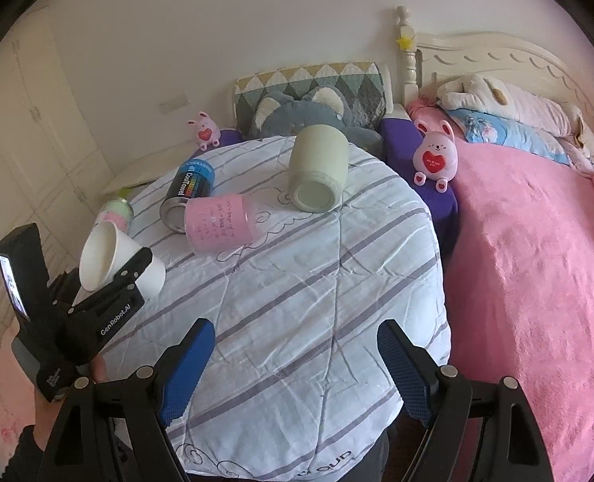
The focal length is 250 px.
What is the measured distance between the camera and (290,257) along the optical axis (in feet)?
0.804

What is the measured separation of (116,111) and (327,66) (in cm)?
146.6

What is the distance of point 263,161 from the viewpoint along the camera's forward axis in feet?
1.342

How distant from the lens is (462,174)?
0.528 m

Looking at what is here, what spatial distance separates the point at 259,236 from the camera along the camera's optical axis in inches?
10.89

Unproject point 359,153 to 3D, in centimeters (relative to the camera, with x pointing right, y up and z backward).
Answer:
(10.3, 14.6, -37.7)

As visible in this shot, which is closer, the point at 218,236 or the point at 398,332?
the point at 398,332

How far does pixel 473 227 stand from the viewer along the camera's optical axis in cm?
44.2

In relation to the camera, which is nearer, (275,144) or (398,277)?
(398,277)

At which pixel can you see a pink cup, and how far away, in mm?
(216, 222), 239 mm

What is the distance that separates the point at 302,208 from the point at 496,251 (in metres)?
0.405

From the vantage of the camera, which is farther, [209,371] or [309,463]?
[209,371]

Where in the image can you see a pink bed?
(538, 264)

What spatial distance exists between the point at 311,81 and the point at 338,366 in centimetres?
105.1

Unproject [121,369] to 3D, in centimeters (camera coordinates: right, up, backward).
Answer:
(-18.5, -13.1, -18.2)

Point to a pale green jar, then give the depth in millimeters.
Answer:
[317, 167], 256 millimeters

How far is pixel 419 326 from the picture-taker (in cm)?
18.1

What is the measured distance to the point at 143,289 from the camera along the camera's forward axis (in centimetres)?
21.7

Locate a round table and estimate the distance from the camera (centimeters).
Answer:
[319, 296], 20.8 centimeters

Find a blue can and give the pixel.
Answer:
(188, 193)

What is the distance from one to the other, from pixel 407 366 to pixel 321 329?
0.115 meters

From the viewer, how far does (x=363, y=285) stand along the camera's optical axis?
207 millimetres
